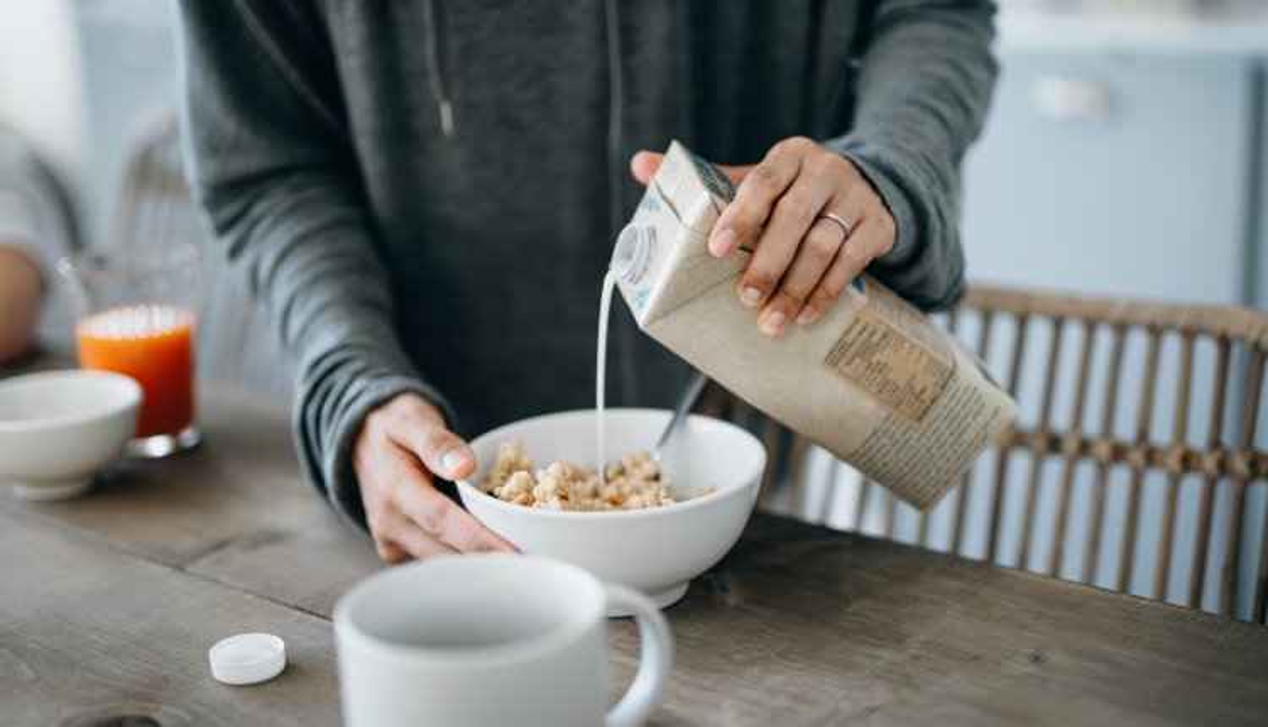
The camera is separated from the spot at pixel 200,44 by 1200 millimetres.
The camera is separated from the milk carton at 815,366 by 920 millimetres.
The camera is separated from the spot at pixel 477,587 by 764 millimetres.
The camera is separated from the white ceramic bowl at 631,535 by 878 millimetres.
